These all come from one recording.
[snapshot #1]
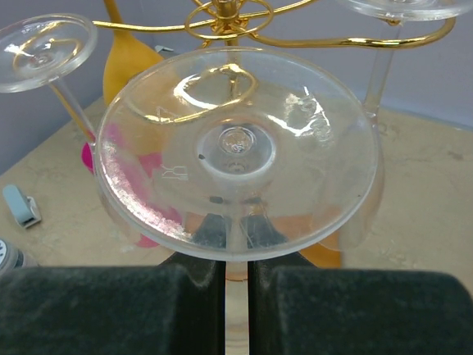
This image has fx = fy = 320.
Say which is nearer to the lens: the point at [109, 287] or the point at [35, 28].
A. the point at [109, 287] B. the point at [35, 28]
A. the point at [109, 287]
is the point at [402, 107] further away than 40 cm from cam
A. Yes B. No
A. Yes
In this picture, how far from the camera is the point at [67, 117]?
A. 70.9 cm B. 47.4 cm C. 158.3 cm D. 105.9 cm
A. 70.9 cm
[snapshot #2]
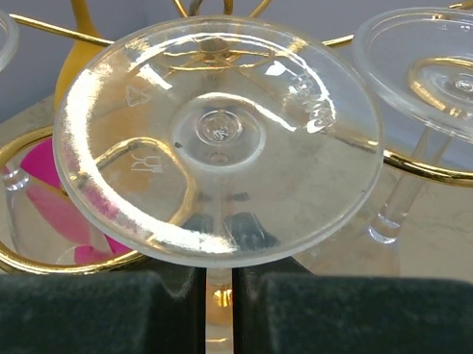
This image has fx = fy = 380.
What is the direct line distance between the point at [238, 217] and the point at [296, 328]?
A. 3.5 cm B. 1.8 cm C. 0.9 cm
A. 3.5 cm
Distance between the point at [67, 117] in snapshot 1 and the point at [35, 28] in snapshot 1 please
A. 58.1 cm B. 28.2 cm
A. 58.1 cm
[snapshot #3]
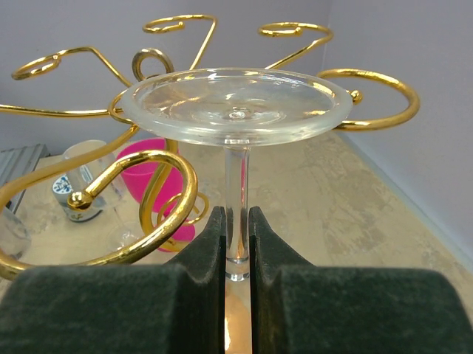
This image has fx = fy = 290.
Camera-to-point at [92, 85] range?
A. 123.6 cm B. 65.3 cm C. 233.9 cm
B. 65.3 cm
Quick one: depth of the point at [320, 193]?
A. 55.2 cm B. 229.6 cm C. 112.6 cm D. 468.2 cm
A. 55.2 cm
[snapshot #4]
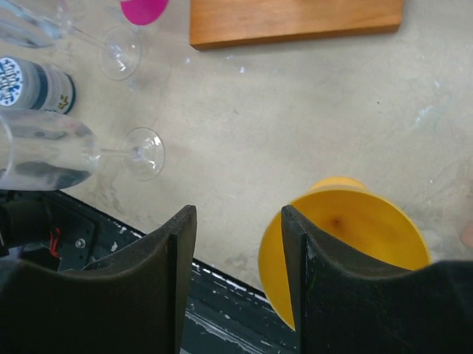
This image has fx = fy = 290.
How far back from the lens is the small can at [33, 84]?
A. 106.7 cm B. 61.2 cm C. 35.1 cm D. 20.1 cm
C. 35.1 cm
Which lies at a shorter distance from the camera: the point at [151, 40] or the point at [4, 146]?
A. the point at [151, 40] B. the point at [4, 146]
B. the point at [4, 146]
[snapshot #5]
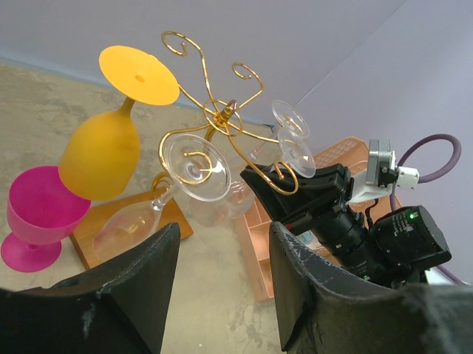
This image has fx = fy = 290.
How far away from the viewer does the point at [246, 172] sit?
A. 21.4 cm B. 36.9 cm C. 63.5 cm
B. 36.9 cm
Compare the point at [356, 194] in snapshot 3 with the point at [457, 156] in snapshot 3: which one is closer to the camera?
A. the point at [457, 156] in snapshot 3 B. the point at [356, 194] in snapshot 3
A. the point at [457, 156] in snapshot 3
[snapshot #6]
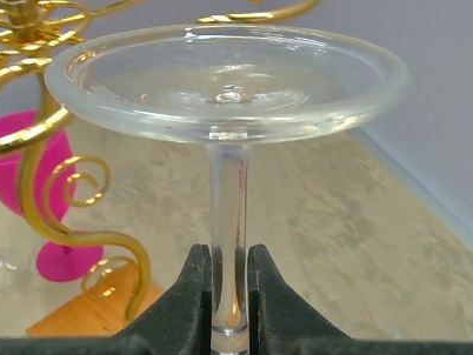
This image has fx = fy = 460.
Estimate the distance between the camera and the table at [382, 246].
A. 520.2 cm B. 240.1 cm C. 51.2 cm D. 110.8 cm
C. 51.2 cm
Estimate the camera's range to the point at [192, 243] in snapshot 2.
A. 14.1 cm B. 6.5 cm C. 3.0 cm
B. 6.5 cm
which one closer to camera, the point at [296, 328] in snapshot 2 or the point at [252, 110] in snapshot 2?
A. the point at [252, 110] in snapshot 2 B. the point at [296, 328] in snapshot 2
B. the point at [296, 328] in snapshot 2
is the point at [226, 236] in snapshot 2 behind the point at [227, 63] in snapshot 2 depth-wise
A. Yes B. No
B. No
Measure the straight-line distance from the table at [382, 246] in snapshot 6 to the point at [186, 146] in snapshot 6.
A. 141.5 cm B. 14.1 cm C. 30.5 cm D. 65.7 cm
C. 30.5 cm
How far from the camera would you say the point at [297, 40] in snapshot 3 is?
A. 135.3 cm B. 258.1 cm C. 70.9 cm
C. 70.9 cm
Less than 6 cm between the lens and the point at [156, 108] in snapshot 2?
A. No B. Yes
A. No
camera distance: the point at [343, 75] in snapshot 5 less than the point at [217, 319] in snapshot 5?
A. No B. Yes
A. No
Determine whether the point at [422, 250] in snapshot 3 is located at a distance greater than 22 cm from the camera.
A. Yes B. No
A. Yes
